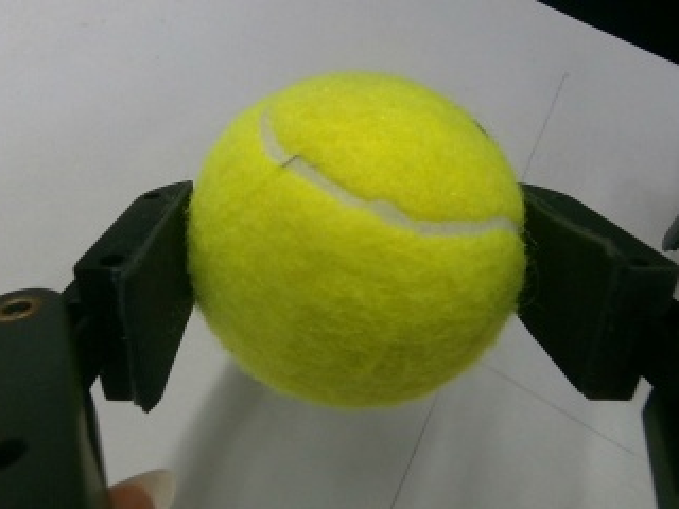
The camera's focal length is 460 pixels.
Q: What is the depth value of the spot at (274, 437) in cm?
A: 14.0
Q: Compared with the spot at (279, 380), is the spot at (183, 393) closer to the camera? Reply YES or NO.
A: NO
Q: Checking: how far is the spot at (181, 384) from my camera right now in cm?
A: 14.1
Q: Estimate the camera's range to the spot at (540, 291). Measure in cm.
A: 9.7
Q: How far does the spot at (264, 397) lie from the point of view of this shot in cm?
A: 14.5
Q: Length of the straight line joining the spot at (181, 384) and the spot at (279, 380) in cm?
A: 6.8
Q: Along the viewing direction, how far away is the spot at (342, 160) in cm?
A: 7.7
